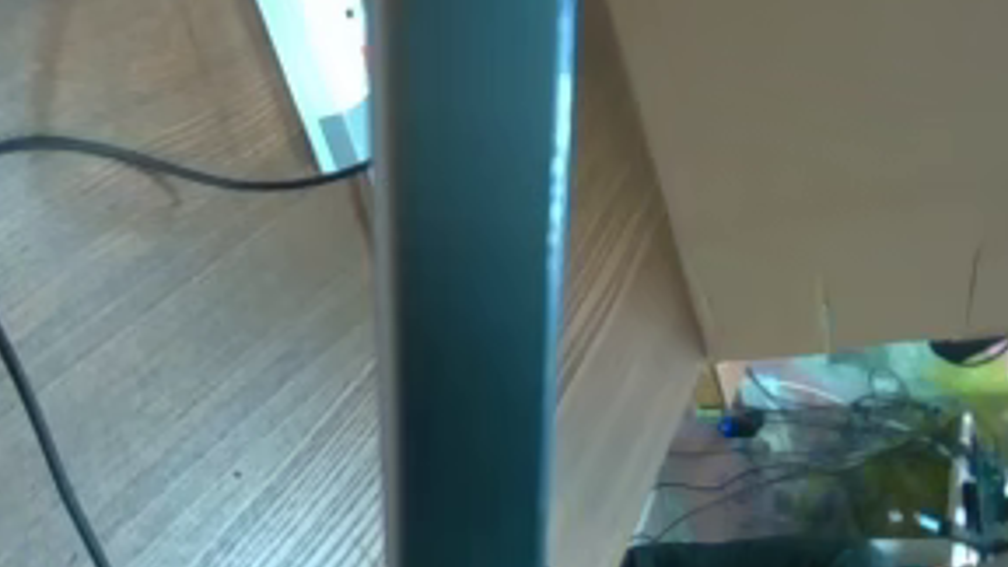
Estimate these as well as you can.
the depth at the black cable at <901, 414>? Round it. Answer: 246 cm
